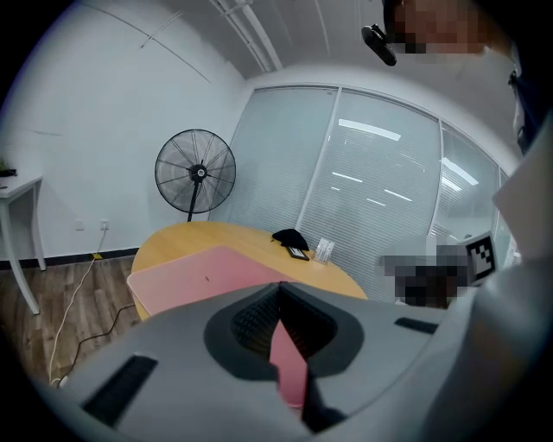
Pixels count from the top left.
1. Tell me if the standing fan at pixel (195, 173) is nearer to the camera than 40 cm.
no
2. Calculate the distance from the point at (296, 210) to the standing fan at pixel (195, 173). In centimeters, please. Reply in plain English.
Just about 94.2 cm.
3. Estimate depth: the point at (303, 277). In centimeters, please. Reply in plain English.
50.3 cm, roughly.
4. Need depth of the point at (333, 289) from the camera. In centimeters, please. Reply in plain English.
Close to 47.4 cm.
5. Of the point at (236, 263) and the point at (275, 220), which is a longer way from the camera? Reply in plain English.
The point at (275, 220) sits farther back.
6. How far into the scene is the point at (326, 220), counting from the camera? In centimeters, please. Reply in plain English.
It's roughly 101.2 cm from the lens.
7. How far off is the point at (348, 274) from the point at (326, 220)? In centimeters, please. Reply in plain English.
~47.8 cm
